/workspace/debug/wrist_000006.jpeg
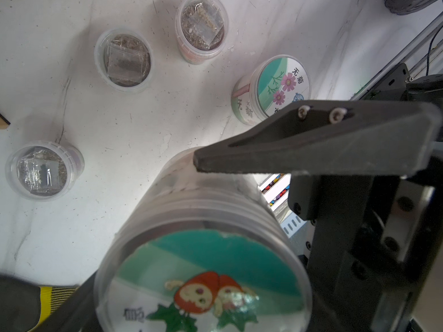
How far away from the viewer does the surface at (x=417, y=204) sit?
9.0 centimeters

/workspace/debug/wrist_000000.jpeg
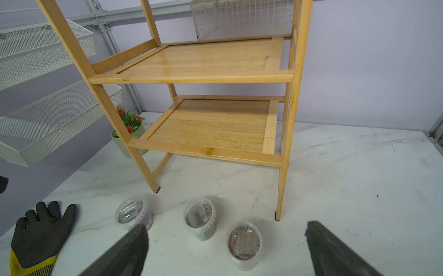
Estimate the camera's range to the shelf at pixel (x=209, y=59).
28.8 centimeters

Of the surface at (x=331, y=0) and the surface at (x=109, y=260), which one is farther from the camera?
The surface at (x=331, y=0)

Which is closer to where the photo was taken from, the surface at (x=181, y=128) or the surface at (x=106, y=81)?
The surface at (x=106, y=81)

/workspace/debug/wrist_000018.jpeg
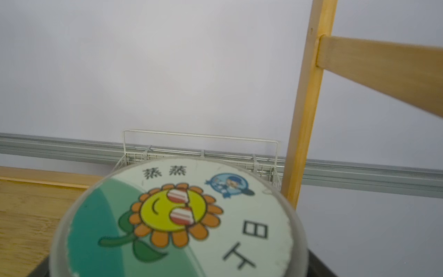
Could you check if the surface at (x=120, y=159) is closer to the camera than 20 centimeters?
No

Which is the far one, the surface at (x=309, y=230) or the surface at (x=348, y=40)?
The surface at (x=309, y=230)

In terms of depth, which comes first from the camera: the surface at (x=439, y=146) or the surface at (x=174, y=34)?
The surface at (x=174, y=34)

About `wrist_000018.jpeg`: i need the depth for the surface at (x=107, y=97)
38.7 centimeters

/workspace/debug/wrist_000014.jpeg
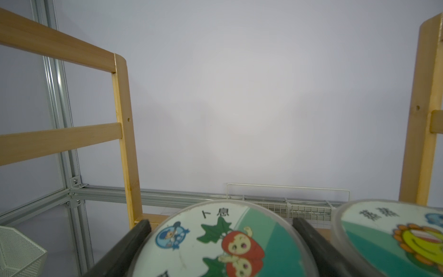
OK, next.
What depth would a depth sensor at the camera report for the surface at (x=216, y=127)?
39.3 centimeters

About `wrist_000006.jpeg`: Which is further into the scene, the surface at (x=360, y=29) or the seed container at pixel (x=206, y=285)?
The surface at (x=360, y=29)

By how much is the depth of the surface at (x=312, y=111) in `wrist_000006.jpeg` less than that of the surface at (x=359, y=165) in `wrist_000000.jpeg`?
35.7 centimeters

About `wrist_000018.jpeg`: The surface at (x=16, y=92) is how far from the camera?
38.1 centimeters

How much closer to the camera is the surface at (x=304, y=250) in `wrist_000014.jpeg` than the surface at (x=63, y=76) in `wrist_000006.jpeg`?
17.7 centimeters

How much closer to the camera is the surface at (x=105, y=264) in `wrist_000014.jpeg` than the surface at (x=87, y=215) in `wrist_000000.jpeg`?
40.9 centimeters

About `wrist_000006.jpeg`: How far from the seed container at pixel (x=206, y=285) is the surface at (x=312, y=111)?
9.2 centimeters

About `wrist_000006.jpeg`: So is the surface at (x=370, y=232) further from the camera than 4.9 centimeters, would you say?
Yes

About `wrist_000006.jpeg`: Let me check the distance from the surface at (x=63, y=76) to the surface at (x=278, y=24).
34.7 centimeters

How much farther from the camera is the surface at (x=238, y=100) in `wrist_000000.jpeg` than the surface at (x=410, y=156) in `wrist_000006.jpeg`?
39.1 centimeters

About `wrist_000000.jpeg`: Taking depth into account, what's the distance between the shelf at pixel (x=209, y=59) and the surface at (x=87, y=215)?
50.8 centimeters

